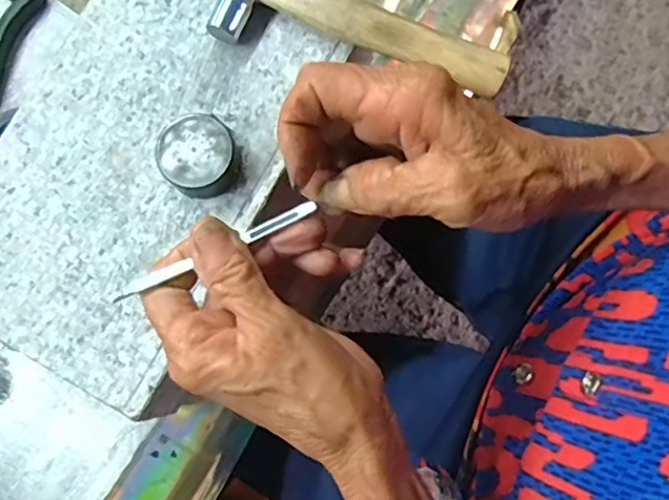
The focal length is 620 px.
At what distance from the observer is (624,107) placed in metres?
0.952

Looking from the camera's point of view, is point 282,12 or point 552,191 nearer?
point 552,191

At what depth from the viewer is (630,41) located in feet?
3.205

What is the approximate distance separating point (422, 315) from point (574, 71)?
0.653 m

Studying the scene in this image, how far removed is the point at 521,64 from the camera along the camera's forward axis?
0.971 meters

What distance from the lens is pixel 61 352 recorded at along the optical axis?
11.99 inches

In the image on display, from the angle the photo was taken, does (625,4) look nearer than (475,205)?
No

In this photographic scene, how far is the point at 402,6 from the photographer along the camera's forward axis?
415 millimetres

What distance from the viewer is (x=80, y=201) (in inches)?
12.45

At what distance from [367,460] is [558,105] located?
0.853 meters

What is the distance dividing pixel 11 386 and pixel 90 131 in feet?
0.559

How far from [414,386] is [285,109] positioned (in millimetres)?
270

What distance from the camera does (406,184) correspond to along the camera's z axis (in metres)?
0.223

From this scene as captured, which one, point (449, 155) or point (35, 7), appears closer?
point (449, 155)

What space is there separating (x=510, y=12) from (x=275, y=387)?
0.334 metres

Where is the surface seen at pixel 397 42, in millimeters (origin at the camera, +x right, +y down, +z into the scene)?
(32, -105, 312)

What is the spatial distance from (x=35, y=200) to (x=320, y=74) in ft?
0.598

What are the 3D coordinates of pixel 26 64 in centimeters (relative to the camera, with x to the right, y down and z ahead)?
(-20.8, -12.6, 41.8)

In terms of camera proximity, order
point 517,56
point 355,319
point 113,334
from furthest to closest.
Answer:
point 517,56
point 355,319
point 113,334

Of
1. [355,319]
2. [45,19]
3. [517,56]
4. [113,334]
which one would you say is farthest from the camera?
[517,56]

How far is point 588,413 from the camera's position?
0.921 feet

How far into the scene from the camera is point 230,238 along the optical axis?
0.802 feet

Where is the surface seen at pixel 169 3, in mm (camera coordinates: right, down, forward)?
(-89, -134, 335)
